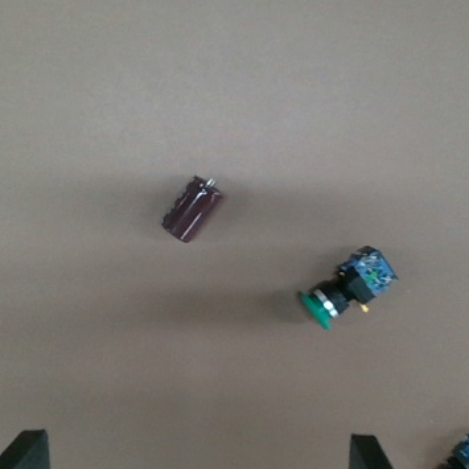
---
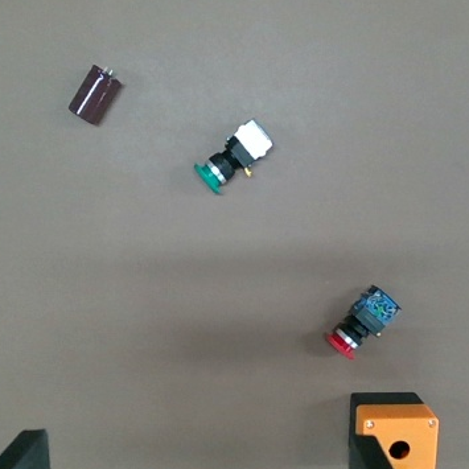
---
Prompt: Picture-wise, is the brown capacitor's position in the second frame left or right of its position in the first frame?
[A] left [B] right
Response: [A]

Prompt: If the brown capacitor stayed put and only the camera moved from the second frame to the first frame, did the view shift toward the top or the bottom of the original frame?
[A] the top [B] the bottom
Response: [A]

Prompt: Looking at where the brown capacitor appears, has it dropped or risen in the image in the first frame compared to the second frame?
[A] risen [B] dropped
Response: [B]

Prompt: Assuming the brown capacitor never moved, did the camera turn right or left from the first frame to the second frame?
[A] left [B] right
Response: [B]

